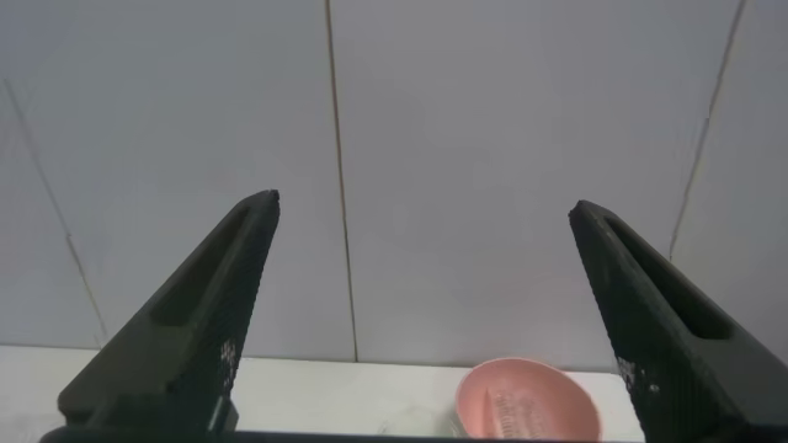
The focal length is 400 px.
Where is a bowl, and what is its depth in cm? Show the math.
Location: (523, 400)
Edges: (456, 397), (591, 400)
Size in the image = √((591 − 456)² + (400 − 397)²) = 135 px
Real size ≈ 14.9 cm
Depth = focal length × real size / size in the image = 400 × 14.9 / 135 = 44.1 cm
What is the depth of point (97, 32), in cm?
43.3
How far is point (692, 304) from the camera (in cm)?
8.3
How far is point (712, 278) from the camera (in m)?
0.490
